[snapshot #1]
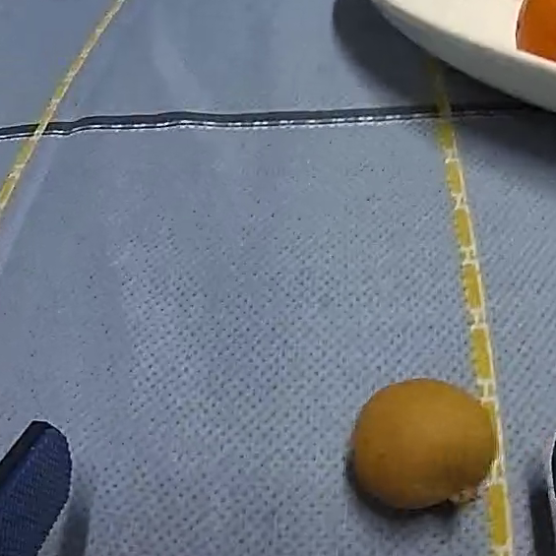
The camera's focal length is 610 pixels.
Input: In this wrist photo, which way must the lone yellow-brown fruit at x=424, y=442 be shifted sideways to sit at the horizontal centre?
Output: Left.
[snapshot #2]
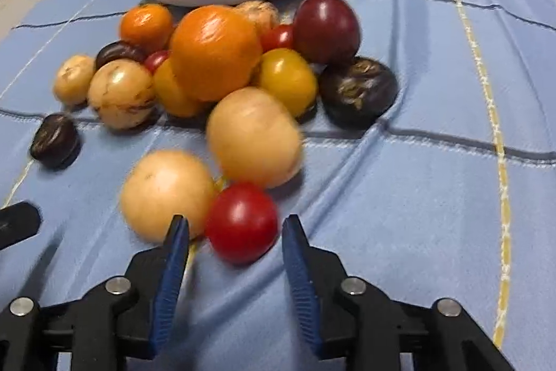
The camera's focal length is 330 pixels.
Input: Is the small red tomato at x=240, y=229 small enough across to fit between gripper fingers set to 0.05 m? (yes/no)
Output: Yes.
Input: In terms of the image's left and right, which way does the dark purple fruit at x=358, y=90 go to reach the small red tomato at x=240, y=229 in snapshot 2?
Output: Left.
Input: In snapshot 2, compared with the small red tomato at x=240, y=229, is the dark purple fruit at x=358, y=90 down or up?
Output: Up.
